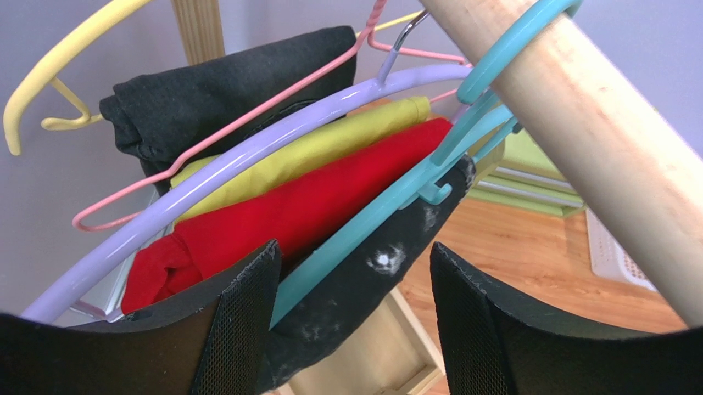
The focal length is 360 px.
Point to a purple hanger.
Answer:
(247, 152)

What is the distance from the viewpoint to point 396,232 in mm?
245

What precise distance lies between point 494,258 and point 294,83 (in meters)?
0.58

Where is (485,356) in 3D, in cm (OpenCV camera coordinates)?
(3.1, 3.7, 8.4)

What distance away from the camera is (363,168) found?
282 mm

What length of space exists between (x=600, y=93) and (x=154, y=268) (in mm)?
220

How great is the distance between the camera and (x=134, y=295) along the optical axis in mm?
195

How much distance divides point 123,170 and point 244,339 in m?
0.56

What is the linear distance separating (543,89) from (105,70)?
1.714 feet

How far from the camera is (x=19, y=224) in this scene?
371mm

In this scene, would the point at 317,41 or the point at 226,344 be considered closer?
the point at 226,344

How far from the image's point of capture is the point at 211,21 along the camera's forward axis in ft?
1.33

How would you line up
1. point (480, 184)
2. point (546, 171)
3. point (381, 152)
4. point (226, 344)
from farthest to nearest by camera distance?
1. point (480, 184)
2. point (546, 171)
3. point (381, 152)
4. point (226, 344)

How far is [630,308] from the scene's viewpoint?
2.471ft

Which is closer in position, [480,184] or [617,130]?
[617,130]

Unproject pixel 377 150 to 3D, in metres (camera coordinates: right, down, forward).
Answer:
(0.017, -0.043, 0.298)

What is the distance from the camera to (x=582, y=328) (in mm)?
66

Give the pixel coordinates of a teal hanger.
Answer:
(375, 218)

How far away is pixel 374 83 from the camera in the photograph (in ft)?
0.60
